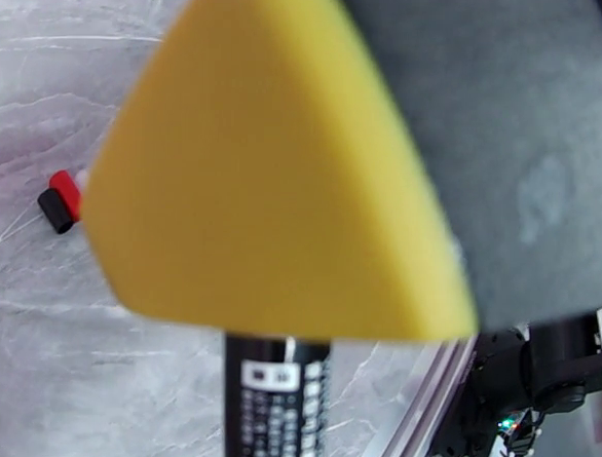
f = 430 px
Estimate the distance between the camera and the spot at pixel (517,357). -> 34.5 centimetres.
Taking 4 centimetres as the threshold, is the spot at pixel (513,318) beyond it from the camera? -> No.
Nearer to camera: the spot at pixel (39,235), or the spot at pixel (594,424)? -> The spot at pixel (39,235).
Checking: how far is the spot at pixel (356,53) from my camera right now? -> 2.7 centimetres.
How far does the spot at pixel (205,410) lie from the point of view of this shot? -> 26.1 centimetres.
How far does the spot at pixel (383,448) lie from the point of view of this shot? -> 30.8 centimetres.
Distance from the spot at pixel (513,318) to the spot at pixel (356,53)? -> 2.2 centimetres.
